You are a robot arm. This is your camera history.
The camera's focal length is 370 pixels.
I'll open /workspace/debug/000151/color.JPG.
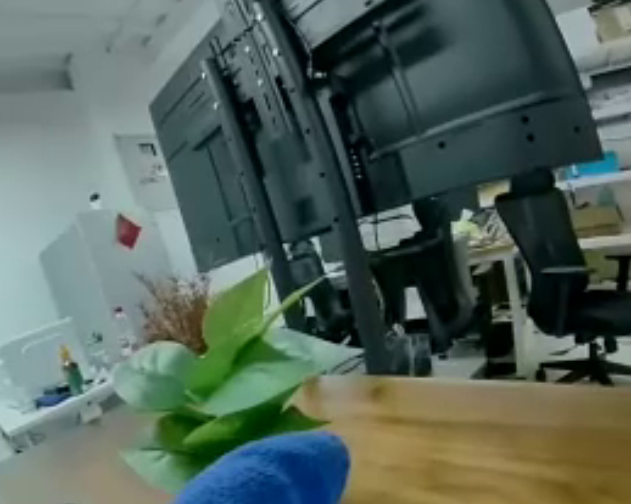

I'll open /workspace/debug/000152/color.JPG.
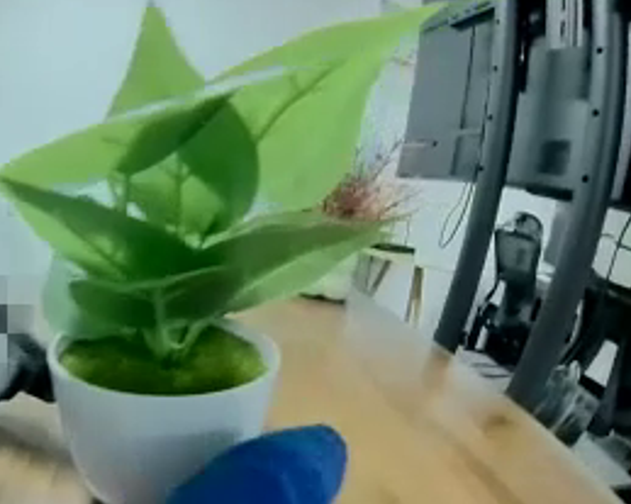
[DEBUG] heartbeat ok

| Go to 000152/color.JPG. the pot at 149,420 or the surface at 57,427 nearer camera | pot at 149,420 |
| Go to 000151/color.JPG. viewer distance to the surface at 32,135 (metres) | 1.9 |
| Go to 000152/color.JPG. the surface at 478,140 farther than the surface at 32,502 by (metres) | 0.7 |
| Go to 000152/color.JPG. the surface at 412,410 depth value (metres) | 0.3 |
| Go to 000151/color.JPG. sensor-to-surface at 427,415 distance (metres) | 0.4 |
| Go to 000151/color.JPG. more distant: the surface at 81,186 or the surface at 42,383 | surface at 81,186 |
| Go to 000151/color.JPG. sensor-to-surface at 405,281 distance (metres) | 1.9 |
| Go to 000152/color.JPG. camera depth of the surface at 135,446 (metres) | 0.1 |
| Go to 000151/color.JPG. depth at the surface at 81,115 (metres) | 2.2 |
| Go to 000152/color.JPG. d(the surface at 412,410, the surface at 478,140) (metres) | 0.7 |
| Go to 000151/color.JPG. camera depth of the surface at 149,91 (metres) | 2.6 |
